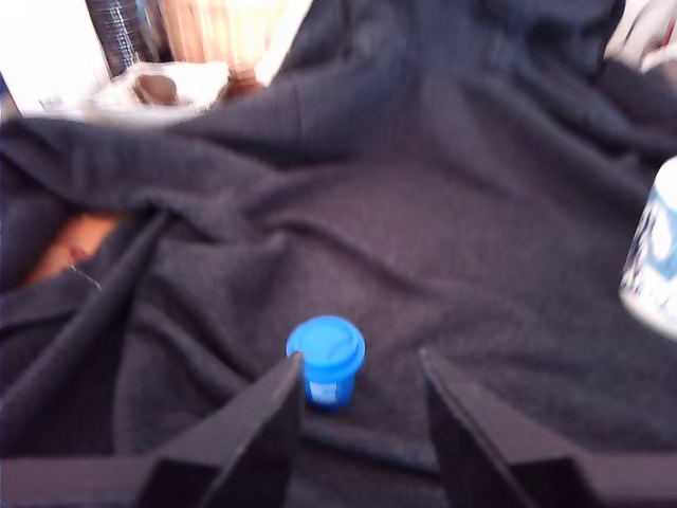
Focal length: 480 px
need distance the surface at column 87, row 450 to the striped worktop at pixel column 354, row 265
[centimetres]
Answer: I'd need a view that shows the striped worktop, and this one doesn't.
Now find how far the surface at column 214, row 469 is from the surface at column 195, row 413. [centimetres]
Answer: ~16.5 cm
